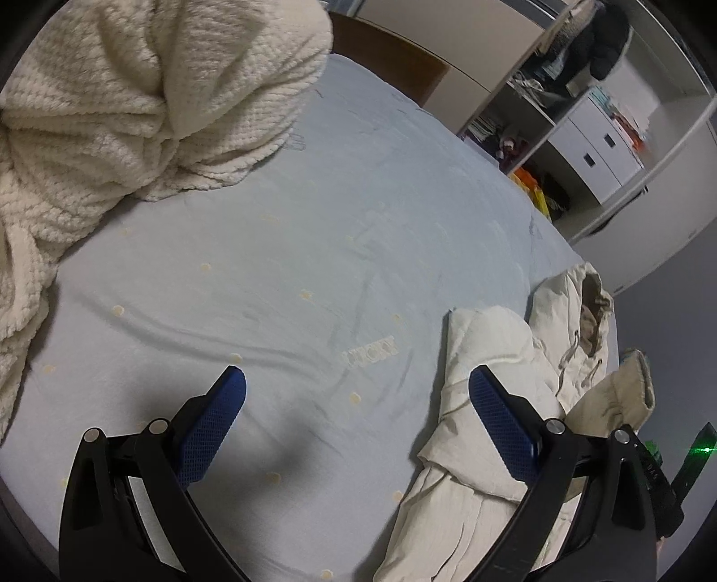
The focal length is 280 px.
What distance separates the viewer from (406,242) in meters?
0.425

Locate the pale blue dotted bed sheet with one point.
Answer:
(278, 278)

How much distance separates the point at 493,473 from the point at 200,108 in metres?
0.480

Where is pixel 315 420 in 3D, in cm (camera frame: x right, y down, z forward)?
(-4.2, 12.0, 24.1)

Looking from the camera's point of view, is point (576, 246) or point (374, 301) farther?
point (576, 246)

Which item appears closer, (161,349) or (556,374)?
(161,349)

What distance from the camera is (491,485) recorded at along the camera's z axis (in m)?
0.202

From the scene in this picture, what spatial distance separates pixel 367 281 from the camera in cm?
35.4

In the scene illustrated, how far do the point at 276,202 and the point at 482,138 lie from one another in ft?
5.286

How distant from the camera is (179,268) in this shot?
0.257 meters

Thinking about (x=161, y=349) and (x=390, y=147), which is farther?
(x=390, y=147)

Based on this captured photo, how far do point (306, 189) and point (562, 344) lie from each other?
51.5 centimetres

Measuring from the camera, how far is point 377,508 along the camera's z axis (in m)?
0.217

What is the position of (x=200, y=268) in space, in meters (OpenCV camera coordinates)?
(-0.177, -0.029, 0.269)

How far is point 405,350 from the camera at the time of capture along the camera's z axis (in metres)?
0.323

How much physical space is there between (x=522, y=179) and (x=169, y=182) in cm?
176.6

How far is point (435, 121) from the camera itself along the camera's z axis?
30.69 inches

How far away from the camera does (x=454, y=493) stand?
0.216 m
